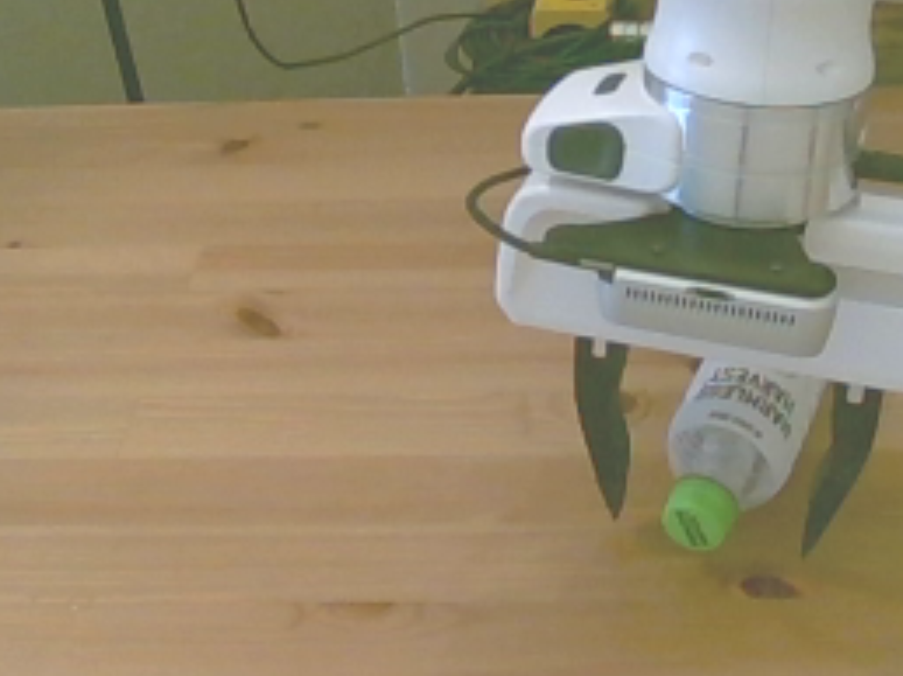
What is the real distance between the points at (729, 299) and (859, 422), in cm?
7.6
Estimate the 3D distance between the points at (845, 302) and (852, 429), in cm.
6.3
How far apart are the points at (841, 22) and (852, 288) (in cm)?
11.1
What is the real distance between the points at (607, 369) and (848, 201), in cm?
13.2
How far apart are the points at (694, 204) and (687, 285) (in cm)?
5.2
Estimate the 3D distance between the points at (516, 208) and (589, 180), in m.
0.04
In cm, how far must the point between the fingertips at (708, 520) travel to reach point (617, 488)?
4.5
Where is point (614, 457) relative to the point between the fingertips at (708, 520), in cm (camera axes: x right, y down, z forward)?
-4.3, -3.1, -1.2
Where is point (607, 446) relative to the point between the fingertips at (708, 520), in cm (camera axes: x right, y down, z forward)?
-4.7, -3.6, -1.3
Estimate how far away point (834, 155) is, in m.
0.50
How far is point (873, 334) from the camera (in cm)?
53.5
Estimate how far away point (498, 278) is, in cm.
57.6
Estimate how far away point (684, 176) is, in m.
0.51
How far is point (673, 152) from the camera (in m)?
0.51
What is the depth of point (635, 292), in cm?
56.0
